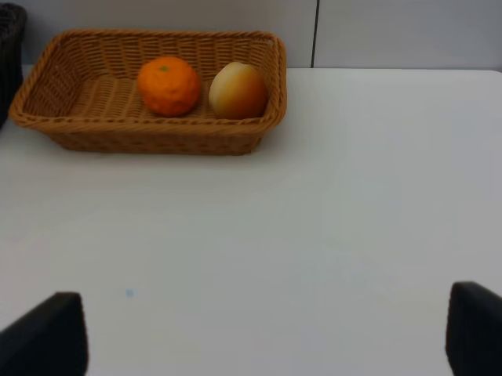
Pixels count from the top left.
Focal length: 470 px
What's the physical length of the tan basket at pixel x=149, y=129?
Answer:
I make the tan basket at pixel x=149, y=129 about 30.1 cm.
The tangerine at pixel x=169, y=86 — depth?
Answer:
I'd estimate 55.6 cm.
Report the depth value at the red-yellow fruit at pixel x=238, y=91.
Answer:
The camera is 52.5 cm from the red-yellow fruit at pixel x=238, y=91.
